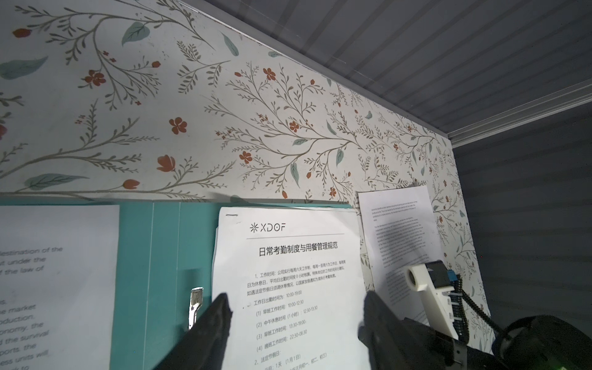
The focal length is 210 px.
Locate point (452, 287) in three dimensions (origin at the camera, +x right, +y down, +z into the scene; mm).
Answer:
(206, 126, 273)

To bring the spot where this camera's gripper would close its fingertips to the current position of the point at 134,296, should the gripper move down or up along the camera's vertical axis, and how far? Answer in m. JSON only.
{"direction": "down", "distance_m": 0.032}

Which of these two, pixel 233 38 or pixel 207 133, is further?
pixel 233 38

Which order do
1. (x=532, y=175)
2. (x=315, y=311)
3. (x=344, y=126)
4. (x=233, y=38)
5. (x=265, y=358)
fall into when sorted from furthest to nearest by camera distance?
(x=532, y=175) → (x=344, y=126) → (x=233, y=38) → (x=315, y=311) → (x=265, y=358)

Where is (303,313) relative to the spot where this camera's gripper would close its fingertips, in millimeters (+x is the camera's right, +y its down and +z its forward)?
(9, 88, 147)

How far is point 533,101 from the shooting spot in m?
0.527

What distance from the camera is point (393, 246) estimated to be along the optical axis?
366mm

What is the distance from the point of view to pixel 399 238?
0.380 m

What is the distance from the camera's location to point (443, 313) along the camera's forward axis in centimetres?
26.0

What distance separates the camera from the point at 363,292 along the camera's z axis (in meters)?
0.300

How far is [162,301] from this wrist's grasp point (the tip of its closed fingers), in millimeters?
144

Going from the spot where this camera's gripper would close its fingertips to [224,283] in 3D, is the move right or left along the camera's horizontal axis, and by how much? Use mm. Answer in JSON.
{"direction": "left", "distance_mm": 69}

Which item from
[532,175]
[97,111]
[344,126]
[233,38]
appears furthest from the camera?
[532,175]

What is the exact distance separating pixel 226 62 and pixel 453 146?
743mm

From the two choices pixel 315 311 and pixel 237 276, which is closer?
pixel 237 276

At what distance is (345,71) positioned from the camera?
16.40 inches

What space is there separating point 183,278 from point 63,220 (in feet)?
0.310

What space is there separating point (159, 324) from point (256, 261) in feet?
0.306

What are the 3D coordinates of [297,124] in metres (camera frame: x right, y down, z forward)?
(0.001, -0.082, 0.302)

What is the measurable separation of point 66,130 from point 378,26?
40.6cm

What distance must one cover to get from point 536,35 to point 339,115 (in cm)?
35.5

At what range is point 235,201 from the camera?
22.7cm

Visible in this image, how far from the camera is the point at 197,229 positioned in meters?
0.201

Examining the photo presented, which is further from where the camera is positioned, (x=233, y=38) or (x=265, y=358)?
(x=233, y=38)

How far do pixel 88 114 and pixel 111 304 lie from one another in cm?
14.6

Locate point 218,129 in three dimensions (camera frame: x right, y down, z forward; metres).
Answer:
(-0.088, -0.059, 0.234)

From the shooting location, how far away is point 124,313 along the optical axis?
16.0 centimetres
